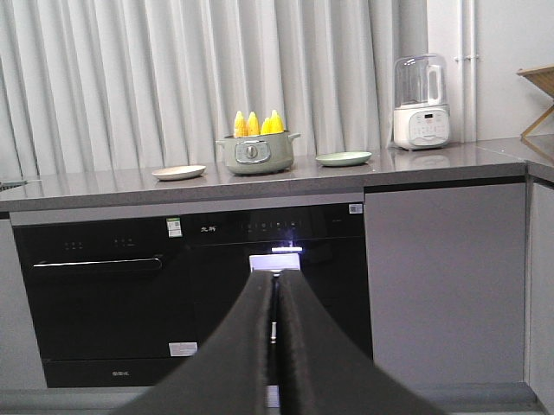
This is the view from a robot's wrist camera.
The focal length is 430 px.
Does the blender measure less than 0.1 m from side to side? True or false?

False.

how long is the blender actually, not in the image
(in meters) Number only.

0.36

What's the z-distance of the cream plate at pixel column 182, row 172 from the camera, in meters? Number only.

1.51

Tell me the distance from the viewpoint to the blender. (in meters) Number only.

1.64

